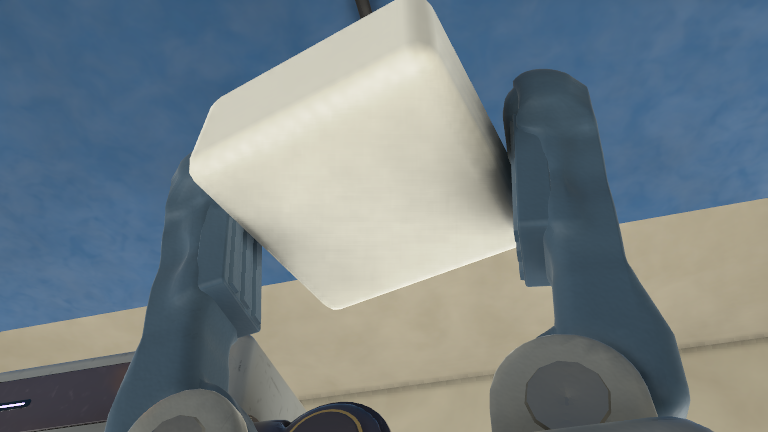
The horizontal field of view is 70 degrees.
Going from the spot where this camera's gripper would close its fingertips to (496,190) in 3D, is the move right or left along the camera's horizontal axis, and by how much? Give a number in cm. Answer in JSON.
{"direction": "right", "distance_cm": 2.2}

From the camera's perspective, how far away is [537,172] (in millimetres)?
93

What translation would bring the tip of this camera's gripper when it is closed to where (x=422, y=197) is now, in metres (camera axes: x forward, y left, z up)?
(-0.021, -0.009, -0.011)

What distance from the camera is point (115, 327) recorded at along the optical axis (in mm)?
2161

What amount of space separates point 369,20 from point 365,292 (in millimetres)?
56

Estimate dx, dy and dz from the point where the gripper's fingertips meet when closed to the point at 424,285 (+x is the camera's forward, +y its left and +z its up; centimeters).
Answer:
(187.0, -14.7, -26.4)

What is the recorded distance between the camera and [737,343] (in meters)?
2.230

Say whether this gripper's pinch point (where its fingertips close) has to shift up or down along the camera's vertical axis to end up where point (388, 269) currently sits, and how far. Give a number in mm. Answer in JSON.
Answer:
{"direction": "down", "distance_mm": 25}

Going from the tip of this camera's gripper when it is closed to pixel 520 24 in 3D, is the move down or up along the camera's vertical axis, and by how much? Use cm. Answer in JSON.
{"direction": "up", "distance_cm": 16.6}

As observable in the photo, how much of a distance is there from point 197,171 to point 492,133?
0.056 m

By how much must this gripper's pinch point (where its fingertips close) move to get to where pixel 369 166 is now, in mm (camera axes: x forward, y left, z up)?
(-26, 1, -5)

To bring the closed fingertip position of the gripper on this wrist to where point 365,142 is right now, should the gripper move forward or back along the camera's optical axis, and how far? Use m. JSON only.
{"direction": "back", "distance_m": 0.030}

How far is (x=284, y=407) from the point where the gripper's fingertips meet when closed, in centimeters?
43.5

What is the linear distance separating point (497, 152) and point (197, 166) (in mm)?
55

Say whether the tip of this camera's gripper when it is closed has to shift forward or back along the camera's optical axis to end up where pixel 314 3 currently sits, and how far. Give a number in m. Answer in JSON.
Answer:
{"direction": "forward", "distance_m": 0.383}

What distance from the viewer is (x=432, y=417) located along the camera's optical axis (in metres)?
2.332

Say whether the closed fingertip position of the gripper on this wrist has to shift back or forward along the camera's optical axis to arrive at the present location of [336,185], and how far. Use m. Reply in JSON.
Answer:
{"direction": "back", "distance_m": 0.023}

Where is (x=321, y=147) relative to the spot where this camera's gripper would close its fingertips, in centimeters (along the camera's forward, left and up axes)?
(-2.9, 0.9, -0.2)

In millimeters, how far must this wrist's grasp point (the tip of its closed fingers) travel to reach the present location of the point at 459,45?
444

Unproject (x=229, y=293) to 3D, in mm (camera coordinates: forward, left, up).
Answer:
(96, 27, -13)
